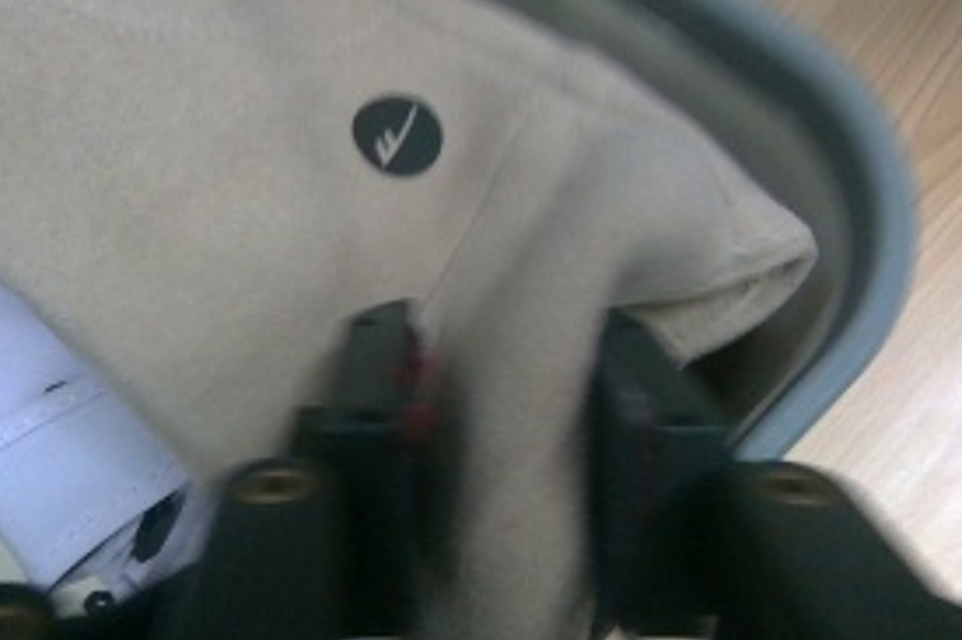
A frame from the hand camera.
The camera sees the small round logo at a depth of 11.9 centimeters.
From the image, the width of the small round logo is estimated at 1.4 centimeters.
